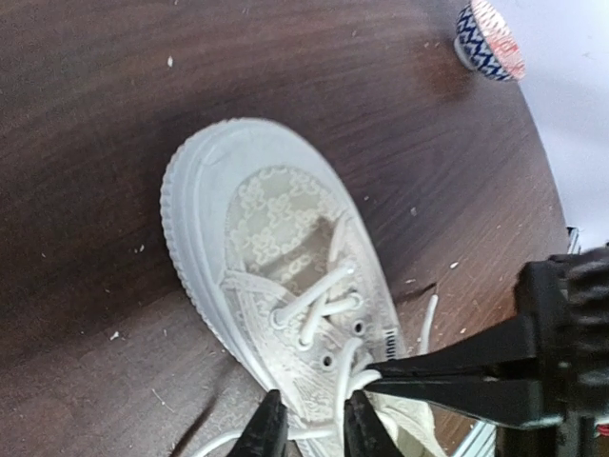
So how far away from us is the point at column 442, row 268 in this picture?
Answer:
That's 26.1 cm.
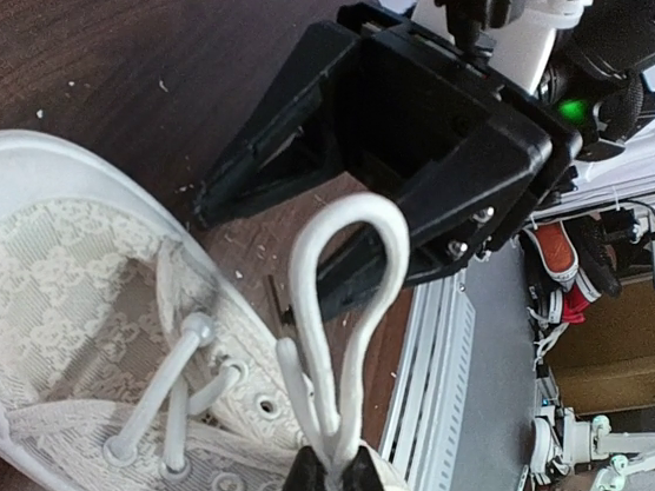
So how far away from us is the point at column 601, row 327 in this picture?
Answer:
That's 216.7 cm.
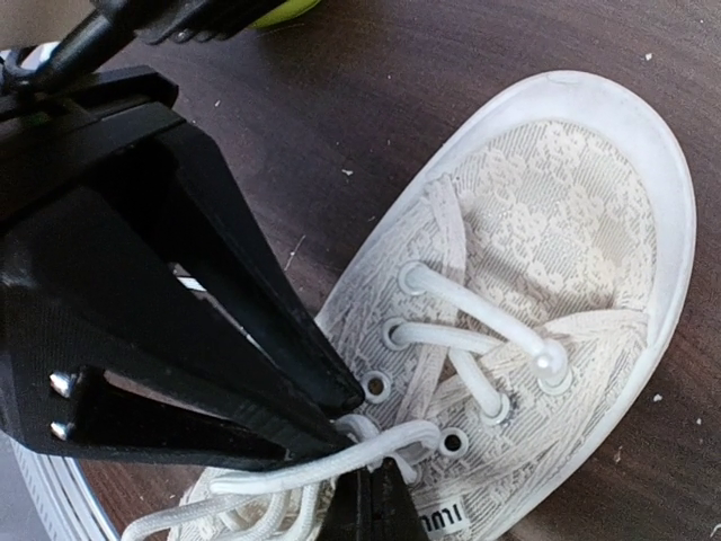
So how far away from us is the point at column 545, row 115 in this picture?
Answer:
That's 9.2 cm.
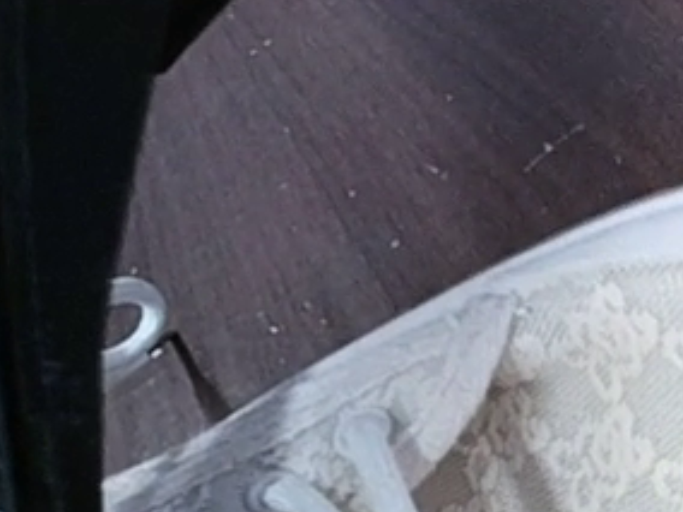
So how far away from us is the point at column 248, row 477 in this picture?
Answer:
That's 11.3 cm.
